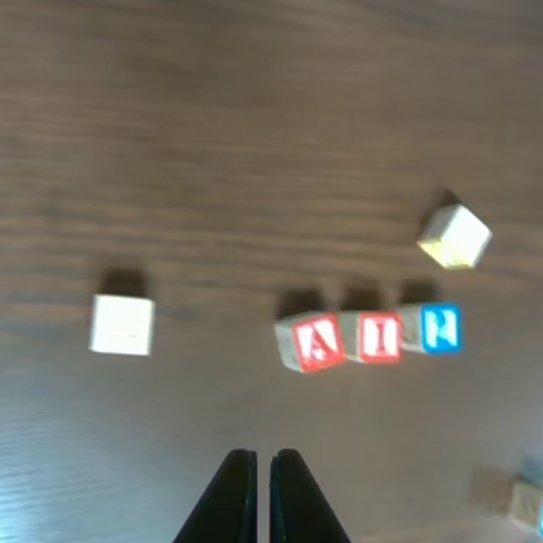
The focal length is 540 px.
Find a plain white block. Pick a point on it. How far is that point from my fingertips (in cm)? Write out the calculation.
Where the fingertips would meet: pixel (255, 477), depth ≈ 9.5 cm
Plain white block: pixel (120, 336), depth ≈ 29.1 cm
Forward = object depth − fingertip depth = 29.1 − 9.5 = 19.6 cm
Right of the fingertips ≈ -7.5 cm
Down from the fingertips ≈ -0.7 cm
Straight-line distance = √(forward² + right² + down²) = √(19.6² + (-7.5)² + (-0.7)²) = 21.0 cm
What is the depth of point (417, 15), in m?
0.391
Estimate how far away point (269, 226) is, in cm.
35.2
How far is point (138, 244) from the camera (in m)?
0.325
